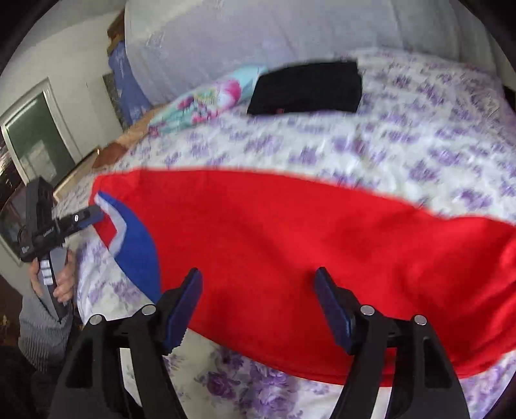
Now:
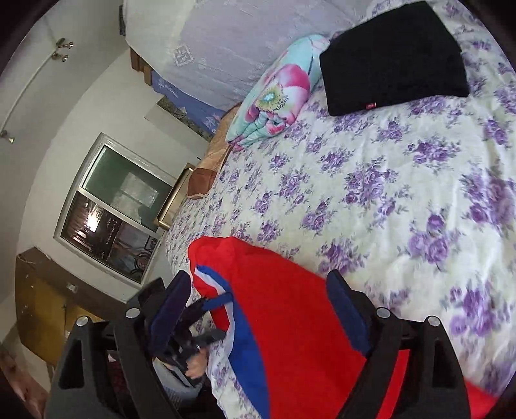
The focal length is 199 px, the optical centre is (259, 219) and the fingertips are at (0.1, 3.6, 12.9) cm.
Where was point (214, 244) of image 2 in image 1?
[121, 174]
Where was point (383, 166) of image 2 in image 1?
[275, 137]
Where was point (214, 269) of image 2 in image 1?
[113, 195]
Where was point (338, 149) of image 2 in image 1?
[244, 131]
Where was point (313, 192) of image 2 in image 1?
[217, 151]
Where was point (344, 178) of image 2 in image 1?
[244, 143]
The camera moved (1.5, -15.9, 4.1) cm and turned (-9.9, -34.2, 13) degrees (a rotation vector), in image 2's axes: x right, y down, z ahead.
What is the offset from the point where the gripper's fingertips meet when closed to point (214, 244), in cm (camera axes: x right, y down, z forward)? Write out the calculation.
In image 1: (121, 174)
Lens distortion: large, but it mostly cancels out here
Without the rotation = (121, 174) rotated by (9.9, 34.2, -13) degrees = (246, 164)
Disparity in y = 164 - 244 = -80 px
Pixels from centre = 164 - 219 = -55 px
Depth = (focal length * move down - pixels from centre * move ahead) / disparity = (199 * (-15.9) - (-55) * 4.1) / (-80) = (-3164.1 - (-225.5)) / (-80) = -2938.6 / (-80) = 36.7 cm
Right of the camera ~ -8.5 cm
Down from the camera ~ 4.7 cm
Offset = (right, down, depth) - fingertips = (-8.5, 4.7, 36.7) - (0.1, 3.6, 12.9) = (-8.6, 1.1, 23.8) cm
Between the fingers? no
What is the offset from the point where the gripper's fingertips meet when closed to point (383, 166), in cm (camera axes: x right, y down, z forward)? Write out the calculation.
In image 1: (275, 137)
Lens distortion: large, but it mostly cancels out here
Without the rotation = (275, 137) rotated by (9.9, 34.2, -13) degrees = (394, 46)
Disparity in y = 46 - 166 = -120 px
Pixels from centre = 46 - 219 = -173 px
Depth = (focal length * move down - pixels from centre * move ahead) / disparity = (199 * (-15.9) - (-173) * 4.1) / (-120) = (-3164.1 - (-709.3)) / (-120) = -2454.8 / (-120) = 20.5 cm
Right of the camera ~ 15.4 cm
Down from the camera ~ -6.5 cm
Offset = (right, down, depth) - fingertips = (15.4, -6.5, 20.5) - (0.1, 3.6, 12.9) = (15.3, -10.1, 7.6) cm
Between the fingers? no
